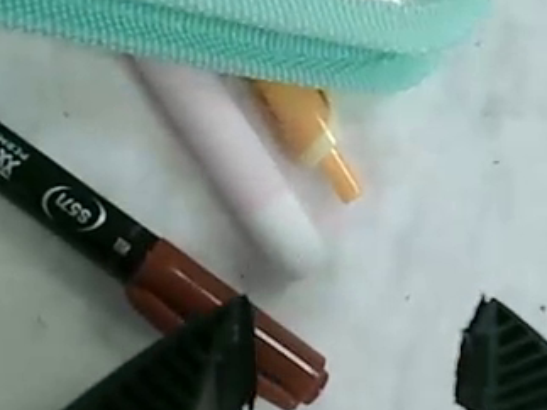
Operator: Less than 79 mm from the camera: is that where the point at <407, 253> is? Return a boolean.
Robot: False
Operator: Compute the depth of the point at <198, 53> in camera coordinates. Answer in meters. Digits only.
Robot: 0.14
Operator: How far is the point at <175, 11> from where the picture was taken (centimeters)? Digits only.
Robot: 13
